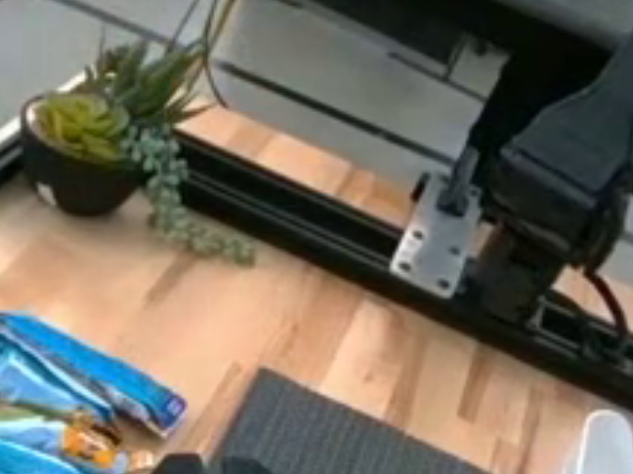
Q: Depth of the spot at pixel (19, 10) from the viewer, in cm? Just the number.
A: 287.4
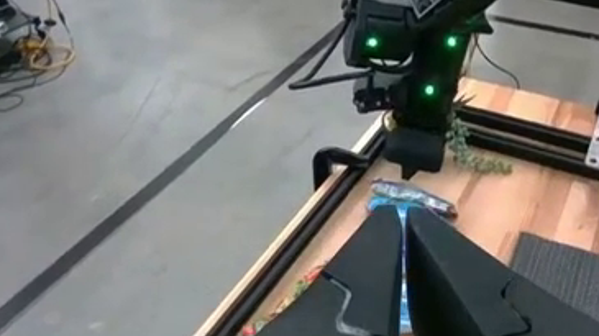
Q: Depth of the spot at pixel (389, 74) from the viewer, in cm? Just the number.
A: 57.9
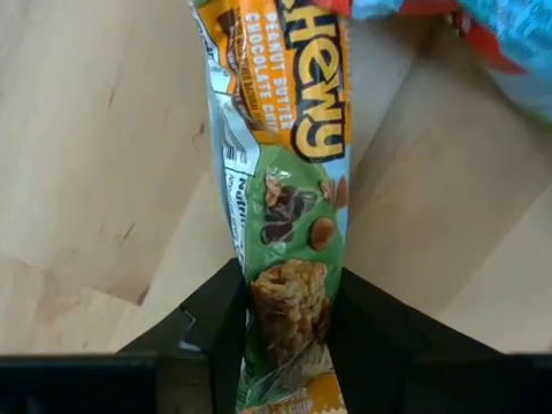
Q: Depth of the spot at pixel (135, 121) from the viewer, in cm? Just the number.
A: 8.8
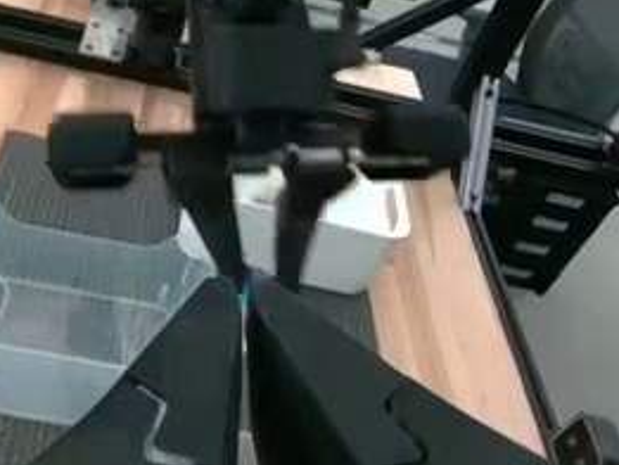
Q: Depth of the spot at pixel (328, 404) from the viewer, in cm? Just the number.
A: 7.2
